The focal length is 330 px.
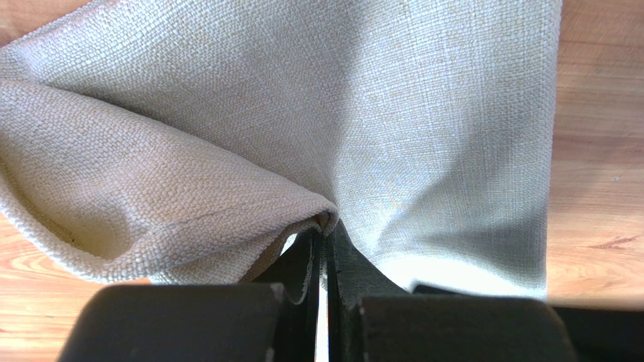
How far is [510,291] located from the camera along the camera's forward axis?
0.17 meters

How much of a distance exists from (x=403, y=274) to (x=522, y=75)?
0.12m

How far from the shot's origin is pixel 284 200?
0.11 meters

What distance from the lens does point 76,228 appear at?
0.11 metres

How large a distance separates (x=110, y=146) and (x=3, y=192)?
39 mm

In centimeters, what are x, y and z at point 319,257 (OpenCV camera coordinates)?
(-0.2, 2.2, 10.0)

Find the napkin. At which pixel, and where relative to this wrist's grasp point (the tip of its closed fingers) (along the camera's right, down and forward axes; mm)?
(423,136), offset (36, -36, -29)

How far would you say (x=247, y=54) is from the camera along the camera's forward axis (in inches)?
3.91

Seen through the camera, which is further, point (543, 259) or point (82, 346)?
point (543, 259)

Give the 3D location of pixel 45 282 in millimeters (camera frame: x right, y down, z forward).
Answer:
(-161, 56, 185)

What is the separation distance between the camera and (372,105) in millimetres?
113

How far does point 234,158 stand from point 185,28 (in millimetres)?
43

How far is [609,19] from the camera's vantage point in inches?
3.89

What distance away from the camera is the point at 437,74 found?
0.10 meters

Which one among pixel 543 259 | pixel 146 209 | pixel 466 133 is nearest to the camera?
pixel 146 209

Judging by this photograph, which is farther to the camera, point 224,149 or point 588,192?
point 588,192

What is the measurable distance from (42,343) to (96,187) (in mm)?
229

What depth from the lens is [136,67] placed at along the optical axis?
99 millimetres
